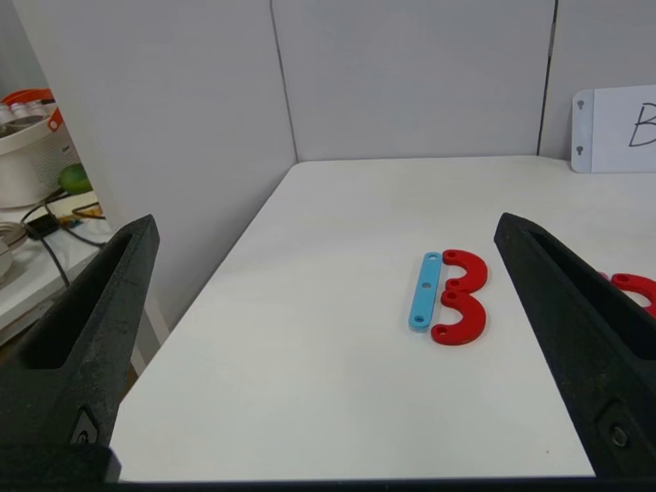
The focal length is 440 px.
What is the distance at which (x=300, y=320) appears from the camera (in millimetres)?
456

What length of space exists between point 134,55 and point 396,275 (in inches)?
14.61

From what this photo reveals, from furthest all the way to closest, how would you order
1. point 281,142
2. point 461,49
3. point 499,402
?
point 281,142 > point 461,49 > point 499,402

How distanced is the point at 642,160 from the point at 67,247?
2.824ft

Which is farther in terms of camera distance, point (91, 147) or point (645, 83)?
point (645, 83)

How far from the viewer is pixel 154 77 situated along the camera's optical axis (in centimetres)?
48.5

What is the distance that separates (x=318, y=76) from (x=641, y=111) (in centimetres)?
45.6

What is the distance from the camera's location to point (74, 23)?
388 millimetres

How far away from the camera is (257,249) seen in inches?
22.82

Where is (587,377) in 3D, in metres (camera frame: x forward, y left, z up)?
(0.090, -0.051, -0.026)

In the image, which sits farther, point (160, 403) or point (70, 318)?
point (160, 403)

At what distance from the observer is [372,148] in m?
0.768

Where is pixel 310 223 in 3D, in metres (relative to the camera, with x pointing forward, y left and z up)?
(0.621, 0.026, 0.032)

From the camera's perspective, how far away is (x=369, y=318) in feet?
1.460

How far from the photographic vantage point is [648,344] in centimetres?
8.5

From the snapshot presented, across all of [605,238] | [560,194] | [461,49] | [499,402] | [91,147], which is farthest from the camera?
[461,49]

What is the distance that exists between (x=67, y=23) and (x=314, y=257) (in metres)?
0.352

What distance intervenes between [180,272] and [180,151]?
0.155 metres

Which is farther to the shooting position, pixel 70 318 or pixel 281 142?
pixel 281 142

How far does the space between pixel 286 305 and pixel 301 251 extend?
0.340 ft

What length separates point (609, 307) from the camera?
93 mm

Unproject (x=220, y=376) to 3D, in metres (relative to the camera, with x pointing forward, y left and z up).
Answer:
(0.403, 0.101, -0.121)

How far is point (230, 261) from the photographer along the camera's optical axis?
0.565 metres
